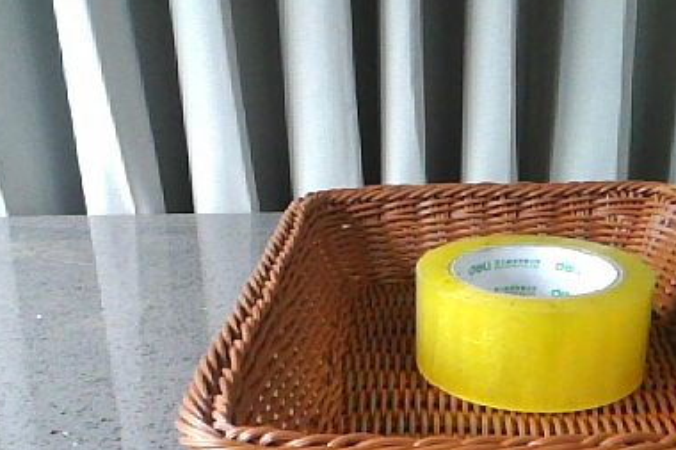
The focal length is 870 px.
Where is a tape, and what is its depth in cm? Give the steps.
Position in the image: (534, 322)
Edges: (417, 323), (648, 323)
Apparent size = 648 - 417 = 231 px
Actual size ≈ 10.6 cm
Distance from the camera = focal length · actual size / apparent size = 870 · 10.6 / 231 = 39.9 cm
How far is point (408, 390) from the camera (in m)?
0.42
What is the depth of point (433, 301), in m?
0.40
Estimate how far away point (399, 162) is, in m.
0.75
